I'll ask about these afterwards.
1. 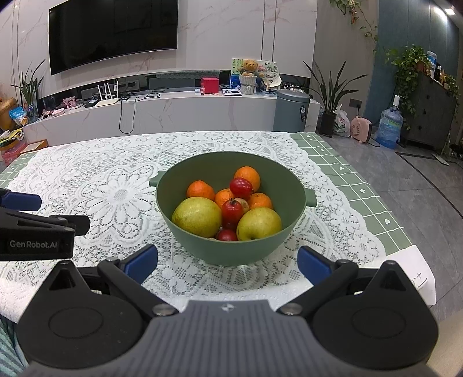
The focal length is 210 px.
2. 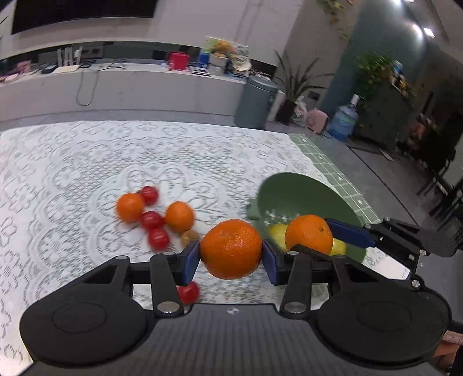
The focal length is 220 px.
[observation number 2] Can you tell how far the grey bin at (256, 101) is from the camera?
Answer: I'd say 1.47 metres.
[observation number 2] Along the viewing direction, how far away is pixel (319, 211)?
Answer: Roughly 0.38 metres.
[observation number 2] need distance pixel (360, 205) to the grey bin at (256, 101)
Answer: Around 1.19 metres, point to point.
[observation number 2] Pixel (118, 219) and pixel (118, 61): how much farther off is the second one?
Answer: 0.98 metres more distance.
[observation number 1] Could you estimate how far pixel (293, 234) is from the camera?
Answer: Depth: 0.33 metres.
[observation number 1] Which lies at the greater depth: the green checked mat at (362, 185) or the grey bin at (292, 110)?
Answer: The grey bin, by depth.
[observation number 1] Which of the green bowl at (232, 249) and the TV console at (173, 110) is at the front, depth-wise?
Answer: Closer: the green bowl
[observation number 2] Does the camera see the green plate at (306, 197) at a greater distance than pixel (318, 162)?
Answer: Nope
